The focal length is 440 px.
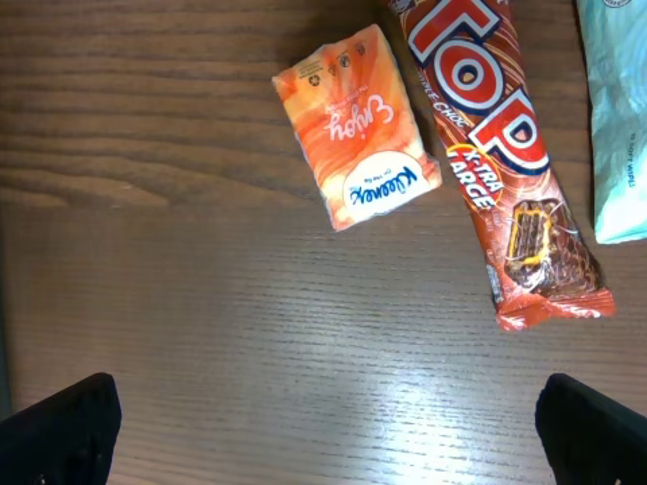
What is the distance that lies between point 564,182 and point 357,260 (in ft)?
0.343

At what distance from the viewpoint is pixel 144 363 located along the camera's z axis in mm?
254

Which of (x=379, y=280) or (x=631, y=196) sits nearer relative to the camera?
(x=631, y=196)

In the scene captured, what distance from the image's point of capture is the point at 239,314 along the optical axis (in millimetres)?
240

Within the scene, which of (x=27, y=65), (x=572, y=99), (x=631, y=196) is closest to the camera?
(x=631, y=196)

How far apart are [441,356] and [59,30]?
0.259 metres

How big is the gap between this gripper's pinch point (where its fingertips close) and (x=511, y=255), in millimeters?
134

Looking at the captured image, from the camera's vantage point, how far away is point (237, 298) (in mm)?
238

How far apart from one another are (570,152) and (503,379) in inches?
4.62

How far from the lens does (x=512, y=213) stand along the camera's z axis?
0.191 meters

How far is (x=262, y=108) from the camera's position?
0.711 ft

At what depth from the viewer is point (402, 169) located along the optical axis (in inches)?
7.09

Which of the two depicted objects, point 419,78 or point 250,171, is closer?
point 419,78

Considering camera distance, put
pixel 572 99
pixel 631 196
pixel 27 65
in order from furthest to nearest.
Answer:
pixel 27 65 → pixel 572 99 → pixel 631 196

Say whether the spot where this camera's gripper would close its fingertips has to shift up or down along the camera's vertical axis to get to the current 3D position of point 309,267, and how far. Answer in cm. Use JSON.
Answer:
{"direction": "up", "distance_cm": 2.1}

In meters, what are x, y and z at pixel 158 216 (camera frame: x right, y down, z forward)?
(-0.089, -0.014, 0.235)

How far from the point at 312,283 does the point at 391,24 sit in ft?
0.429

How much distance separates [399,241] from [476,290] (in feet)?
0.150

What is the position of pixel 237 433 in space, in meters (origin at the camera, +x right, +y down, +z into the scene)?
(-0.050, 0.111, 0.255)

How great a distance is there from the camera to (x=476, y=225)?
205mm

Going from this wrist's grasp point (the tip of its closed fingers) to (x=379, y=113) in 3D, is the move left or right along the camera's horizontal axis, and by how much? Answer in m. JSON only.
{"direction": "right", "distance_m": 0.023}

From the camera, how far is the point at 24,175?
0.242 meters

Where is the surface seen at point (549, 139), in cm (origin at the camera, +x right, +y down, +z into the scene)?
(10.4, -4.8, 20.1)

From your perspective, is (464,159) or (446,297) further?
(446,297)

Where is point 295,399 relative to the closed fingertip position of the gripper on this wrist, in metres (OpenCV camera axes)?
(-0.015, 0.054, 0.150)

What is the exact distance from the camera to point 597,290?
195mm

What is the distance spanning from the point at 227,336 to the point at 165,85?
136mm
